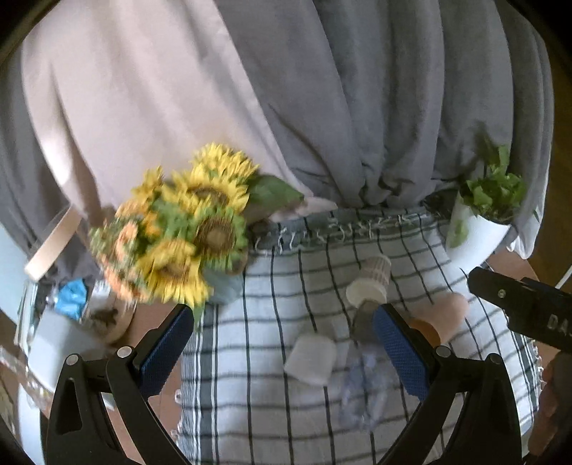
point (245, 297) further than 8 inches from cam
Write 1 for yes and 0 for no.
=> 1
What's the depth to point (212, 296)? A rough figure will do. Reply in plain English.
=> About 15 inches.
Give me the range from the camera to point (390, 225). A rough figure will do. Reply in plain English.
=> Maybe 19 inches.
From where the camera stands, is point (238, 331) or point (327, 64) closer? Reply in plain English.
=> Point (327, 64) is nearer the lens.
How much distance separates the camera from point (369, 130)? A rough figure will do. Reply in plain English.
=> I'd say 13 inches.
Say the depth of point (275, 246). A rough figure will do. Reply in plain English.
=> The camera is 20 inches from point (275, 246).
